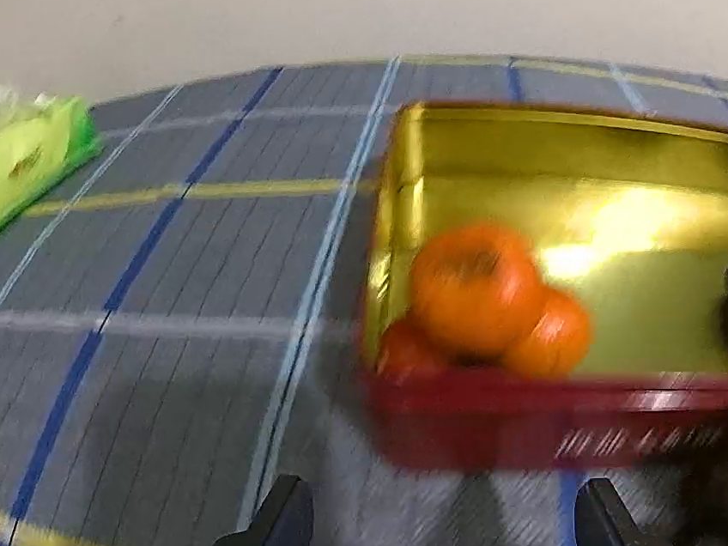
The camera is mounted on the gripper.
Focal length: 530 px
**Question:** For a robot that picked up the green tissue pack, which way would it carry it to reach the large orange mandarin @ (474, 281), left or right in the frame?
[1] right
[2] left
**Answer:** [1] right

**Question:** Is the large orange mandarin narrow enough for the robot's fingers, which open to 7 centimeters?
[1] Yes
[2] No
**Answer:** [1] Yes

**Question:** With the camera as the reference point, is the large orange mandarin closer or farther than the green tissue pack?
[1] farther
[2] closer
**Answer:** [2] closer

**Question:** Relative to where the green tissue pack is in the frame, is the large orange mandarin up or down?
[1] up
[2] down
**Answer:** [2] down

